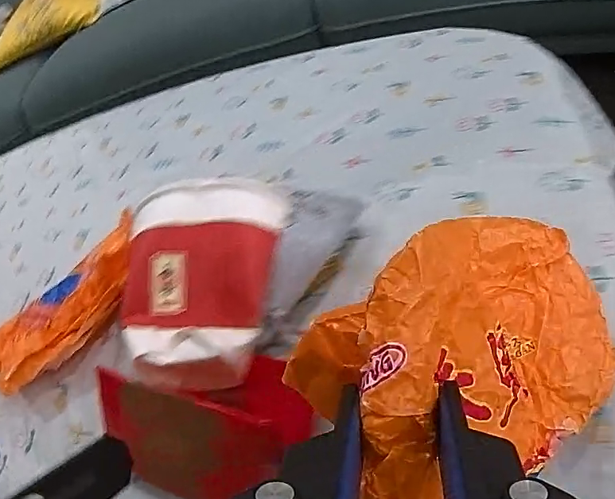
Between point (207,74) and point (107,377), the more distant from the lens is point (207,74).
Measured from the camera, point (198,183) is 232 millimeters away.
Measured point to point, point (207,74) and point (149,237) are 701 millimeters apart.
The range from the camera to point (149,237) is 226 millimeters.
